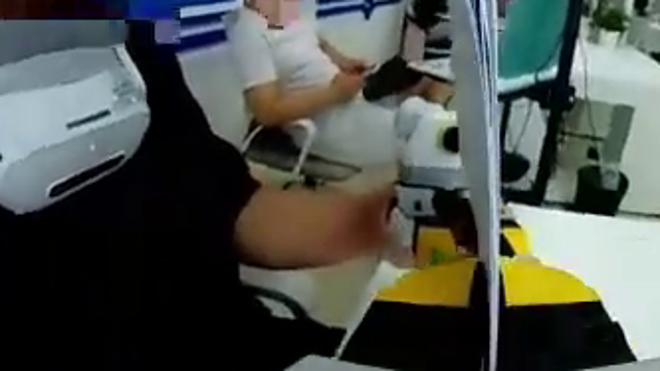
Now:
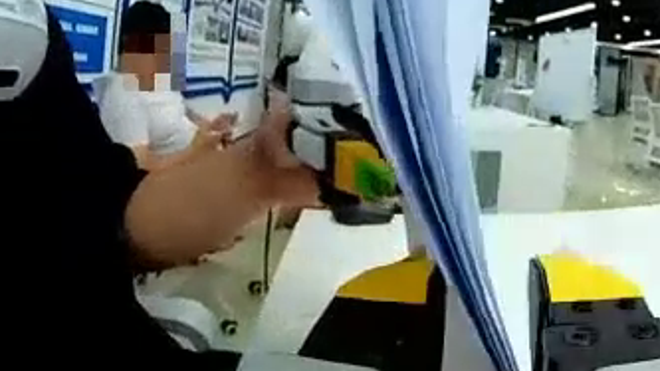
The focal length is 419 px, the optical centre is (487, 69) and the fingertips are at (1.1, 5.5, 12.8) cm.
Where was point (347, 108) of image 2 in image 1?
[451, 190]
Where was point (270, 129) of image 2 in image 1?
[374, 200]
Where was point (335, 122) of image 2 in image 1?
[431, 205]
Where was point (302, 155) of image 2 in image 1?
[394, 231]
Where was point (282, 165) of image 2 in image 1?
[378, 231]
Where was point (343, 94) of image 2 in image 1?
[447, 176]
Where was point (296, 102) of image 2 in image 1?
[400, 180]
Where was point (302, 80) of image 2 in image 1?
[407, 165]
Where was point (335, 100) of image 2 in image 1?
[436, 183]
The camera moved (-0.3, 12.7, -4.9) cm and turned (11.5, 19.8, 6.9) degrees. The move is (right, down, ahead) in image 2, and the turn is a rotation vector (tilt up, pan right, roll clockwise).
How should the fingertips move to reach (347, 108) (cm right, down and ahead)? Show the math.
Match in image 1: (451, 190)
Lens distortion: small
Corrected for the turn = (451, 190) rotated by (-11.5, -19.8, -6.9) degrees = (307, 320)
Parallax in y = 320 - 108 = 212 px
Pixels from centre = 320 - 69 = 251 px
Depth = (focal length * move down - pixels from centre * move ahead) / parallax = (419 * 12.7 - 251 * (-4.9)) / 212 = (5321.3 - (-1229.9)) / 212 = 6551.2 / 212 = 30.9 cm
Right of the camera ≈ -10.7 cm
Down from the camera ≈ 3.0 cm
Offset = (right, down, depth) - fingertips = (-10.7, 3.0, 30.9) - (1.1, 5.5, 12.8) = (-11.8, -2.5, 18.1) cm
Between the fingers? no
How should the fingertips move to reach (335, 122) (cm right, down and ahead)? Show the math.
Match in image 1: (431, 205)
Lens distortion: small
Corrected for the turn = (431, 205) rotated by (-11.5, -19.8, -6.9) degrees = (282, 347)
Parallax in y = 347 - 122 = 225 px
Pixels from centre = 347 - 69 = 278 px
Depth = (focal length * move down - pixels from centre * move ahead) / parallax = (419 * 12.7 - 278 * (-4.9)) / 225 = (5321.3 - (-1362.2)) / 225 = 6683.5 / 225 = 29.7 cm
Right of the camera ≈ -11.3 cm
Down from the camera ≈ 3.9 cm
Offset = (right, down, depth) - fingertips = (-11.3, 3.9, 29.7) - (1.1, 5.5, 12.8) = (-12.4, -1.6, 16.9) cm
Between the fingers? no
